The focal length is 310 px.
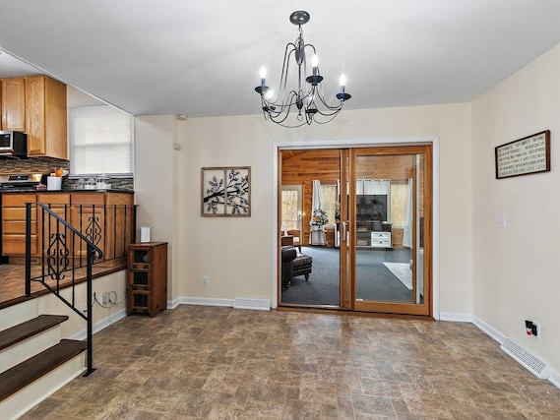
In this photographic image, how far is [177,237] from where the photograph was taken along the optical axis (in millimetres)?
4212

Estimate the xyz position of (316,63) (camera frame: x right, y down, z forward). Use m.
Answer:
(0.22, -0.88, 1.89)

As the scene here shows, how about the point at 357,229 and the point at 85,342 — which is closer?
the point at 85,342

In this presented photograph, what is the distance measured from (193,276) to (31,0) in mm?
3276

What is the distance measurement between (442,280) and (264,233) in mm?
2244

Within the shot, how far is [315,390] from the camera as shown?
90.4 inches

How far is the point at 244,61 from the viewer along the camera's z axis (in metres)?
2.65

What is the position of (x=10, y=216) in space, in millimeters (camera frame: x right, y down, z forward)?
(-3555, 89, 3973)

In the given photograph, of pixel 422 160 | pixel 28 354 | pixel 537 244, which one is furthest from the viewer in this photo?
pixel 422 160

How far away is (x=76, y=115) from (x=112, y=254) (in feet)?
7.63

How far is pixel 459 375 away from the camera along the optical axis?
2.56m

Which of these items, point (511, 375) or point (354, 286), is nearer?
point (511, 375)

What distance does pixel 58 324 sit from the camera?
8.14ft

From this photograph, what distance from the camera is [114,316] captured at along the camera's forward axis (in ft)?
11.7

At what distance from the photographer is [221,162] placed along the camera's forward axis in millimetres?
4203

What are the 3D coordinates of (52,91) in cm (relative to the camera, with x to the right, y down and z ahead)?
(-324, -168, 432)

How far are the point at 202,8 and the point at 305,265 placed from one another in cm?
424

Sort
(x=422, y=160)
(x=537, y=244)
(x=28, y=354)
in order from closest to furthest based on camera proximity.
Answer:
(x=28, y=354), (x=537, y=244), (x=422, y=160)

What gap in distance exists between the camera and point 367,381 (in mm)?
2446

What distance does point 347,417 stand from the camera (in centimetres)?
202

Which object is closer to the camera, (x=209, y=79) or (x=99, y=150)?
(x=209, y=79)

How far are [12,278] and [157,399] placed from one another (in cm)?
225

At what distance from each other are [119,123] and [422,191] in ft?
14.0
